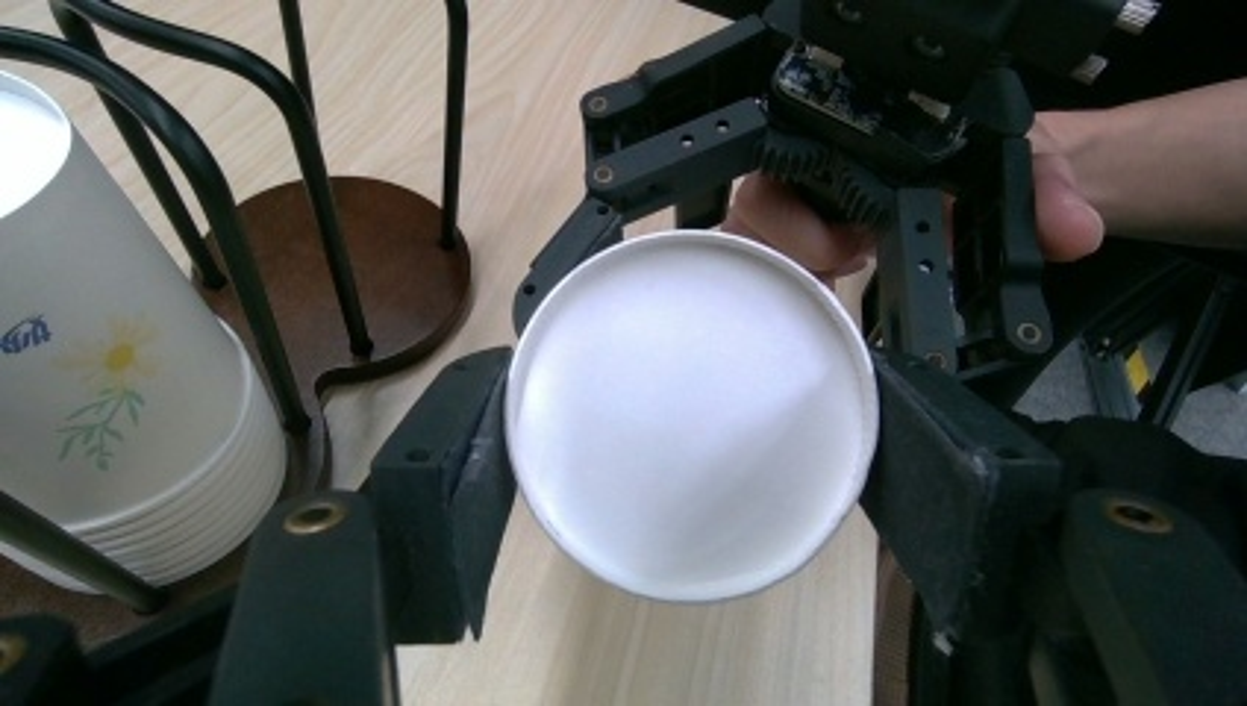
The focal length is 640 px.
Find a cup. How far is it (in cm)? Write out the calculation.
Pixel: (695, 404)
Endpoints: (542, 304), (838, 526)
Span in the image = √((838 - 542)² + (526 - 304)²) = 370 px
True span ≈ 5.1 cm
Depth = focal length × true span / span in the image = 640 × 5.1 / 370 = 8.8 cm
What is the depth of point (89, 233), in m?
0.12
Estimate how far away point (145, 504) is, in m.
0.15
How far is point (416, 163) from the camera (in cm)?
32.4
